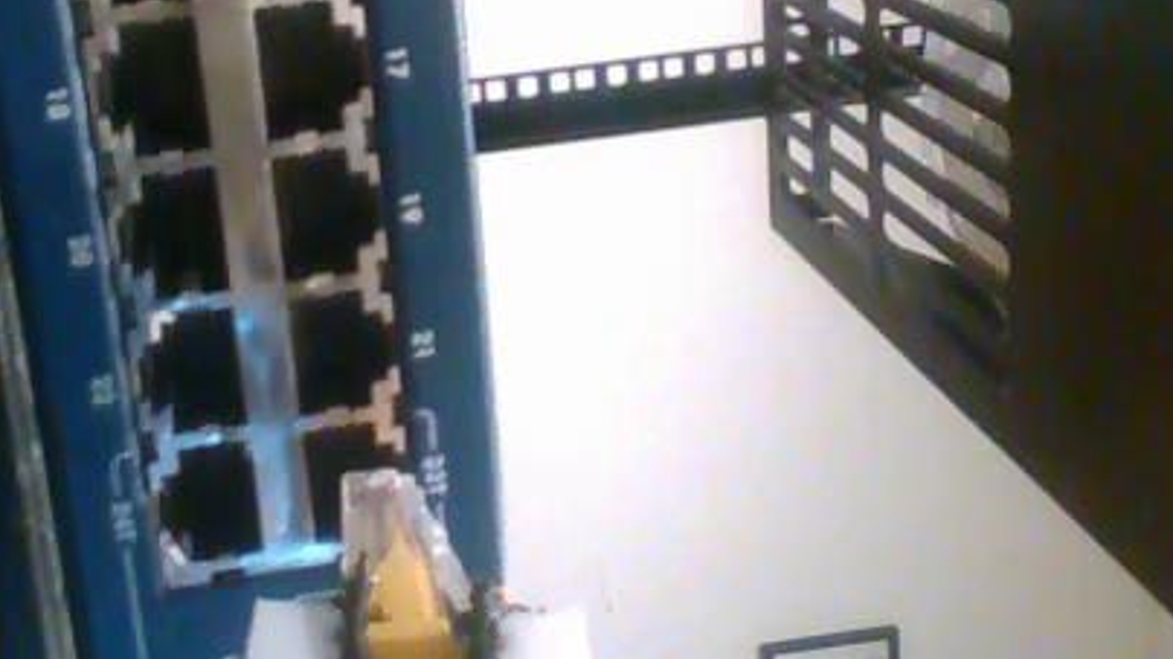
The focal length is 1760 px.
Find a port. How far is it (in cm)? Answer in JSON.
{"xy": [315, 74], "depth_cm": 16.4}
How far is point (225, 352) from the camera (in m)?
0.171
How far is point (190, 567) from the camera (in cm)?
17.8
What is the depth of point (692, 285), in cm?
257.3
